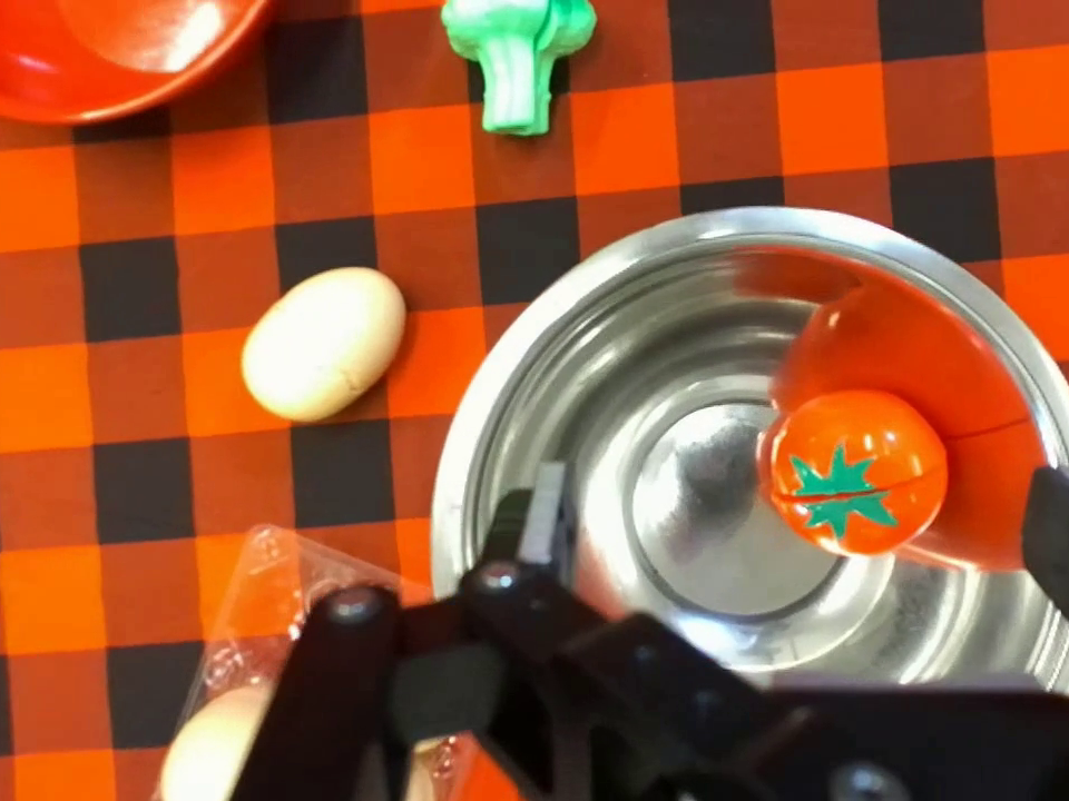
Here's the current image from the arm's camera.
- Pretend the robot grabs the egg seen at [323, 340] and brings it to the silver bowl seen at [620, 385]. Does the gripper carry it left or right in the frame?
- Right.
- Is the width of the egg under 9.1 cm? Answer yes or no.
- Yes.
